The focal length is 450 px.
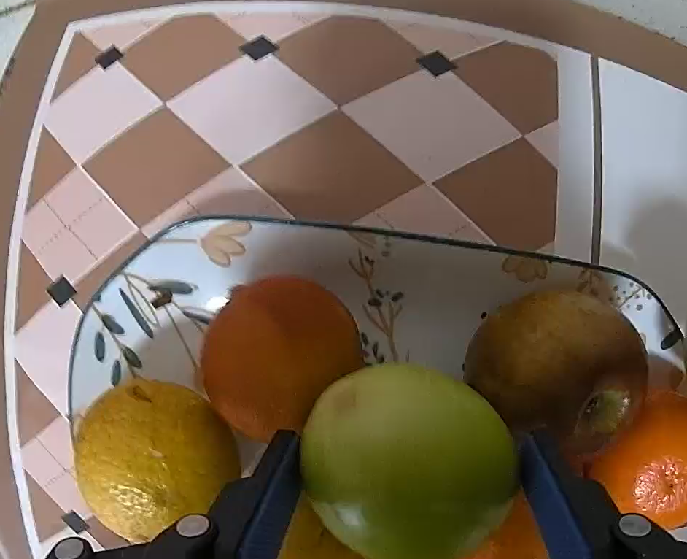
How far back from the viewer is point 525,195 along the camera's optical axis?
7.22 inches

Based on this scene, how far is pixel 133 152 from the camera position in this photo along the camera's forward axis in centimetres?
18.7

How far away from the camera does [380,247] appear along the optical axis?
6.23 inches

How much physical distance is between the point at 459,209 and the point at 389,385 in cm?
10.4

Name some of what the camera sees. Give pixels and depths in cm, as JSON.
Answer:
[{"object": "checkered brown-and-pink mat", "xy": [298, 131], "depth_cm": 18.6}, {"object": "flower-patterned bowl", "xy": [408, 238], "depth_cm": 15.5}, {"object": "brownish fruit", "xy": [553, 365], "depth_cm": 11.9}, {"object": "lemon", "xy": [152, 460], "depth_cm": 11.7}, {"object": "green apple", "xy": [400, 482], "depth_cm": 8.9}]

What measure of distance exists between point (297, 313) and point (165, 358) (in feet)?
0.253

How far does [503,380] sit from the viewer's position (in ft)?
0.417

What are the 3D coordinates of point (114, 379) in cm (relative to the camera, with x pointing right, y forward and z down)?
(-9.6, 16.5, 3.8)

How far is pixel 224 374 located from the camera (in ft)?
0.416

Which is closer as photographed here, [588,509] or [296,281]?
[588,509]

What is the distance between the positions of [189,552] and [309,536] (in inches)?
2.90

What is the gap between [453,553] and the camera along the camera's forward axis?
0.294 feet

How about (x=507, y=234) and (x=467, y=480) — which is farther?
(x=507, y=234)

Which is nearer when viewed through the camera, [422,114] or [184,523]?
[184,523]

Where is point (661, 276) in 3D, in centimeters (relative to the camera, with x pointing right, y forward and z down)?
(15.6, 18.1, -0.5)

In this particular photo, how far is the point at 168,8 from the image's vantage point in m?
0.190

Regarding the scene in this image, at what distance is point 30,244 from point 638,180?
0.305m

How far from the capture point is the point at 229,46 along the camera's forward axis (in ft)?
0.618
